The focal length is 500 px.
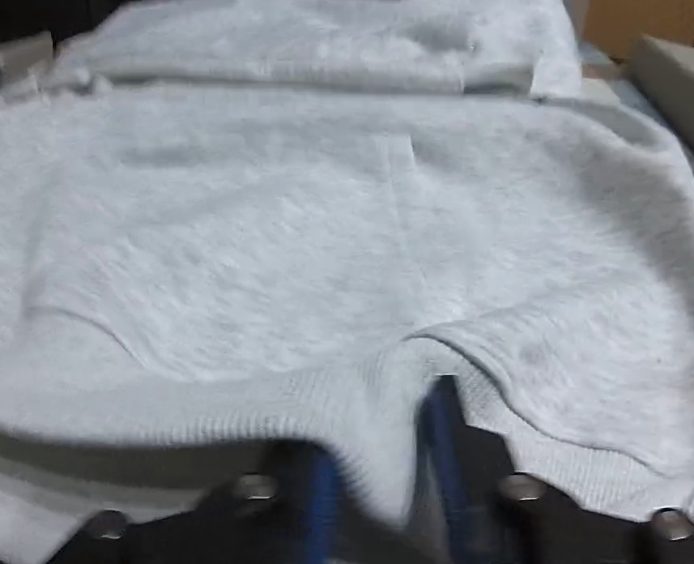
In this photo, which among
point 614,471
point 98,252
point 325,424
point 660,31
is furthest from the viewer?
point 660,31

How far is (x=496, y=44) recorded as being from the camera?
1.193ft

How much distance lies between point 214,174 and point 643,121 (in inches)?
9.89

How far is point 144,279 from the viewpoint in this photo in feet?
0.637

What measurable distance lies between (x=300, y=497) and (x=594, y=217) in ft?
0.683

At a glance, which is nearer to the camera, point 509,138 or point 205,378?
point 205,378

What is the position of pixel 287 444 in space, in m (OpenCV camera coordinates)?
(-0.013, 0.035, 0.105)

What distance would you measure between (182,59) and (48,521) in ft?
1.189

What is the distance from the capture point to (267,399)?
4.52 inches

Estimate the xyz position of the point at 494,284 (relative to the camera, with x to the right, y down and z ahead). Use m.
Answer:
(0.060, 0.001, 0.198)

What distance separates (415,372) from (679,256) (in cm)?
14.9

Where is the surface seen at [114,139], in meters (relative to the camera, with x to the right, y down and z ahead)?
(-0.156, -0.092, 0.297)

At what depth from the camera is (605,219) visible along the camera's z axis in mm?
226

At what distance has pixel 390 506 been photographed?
0.346 feet

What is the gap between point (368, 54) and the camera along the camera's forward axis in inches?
14.33

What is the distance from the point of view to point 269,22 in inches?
16.34

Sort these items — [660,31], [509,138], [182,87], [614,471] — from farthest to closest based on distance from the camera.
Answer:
[660,31]
[182,87]
[509,138]
[614,471]

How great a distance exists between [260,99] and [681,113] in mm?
348

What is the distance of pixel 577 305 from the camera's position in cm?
17.4

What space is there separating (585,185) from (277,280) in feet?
0.548

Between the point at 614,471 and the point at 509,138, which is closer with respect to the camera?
the point at 614,471

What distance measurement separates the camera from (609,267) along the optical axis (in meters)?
0.203

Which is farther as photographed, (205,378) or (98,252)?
(98,252)
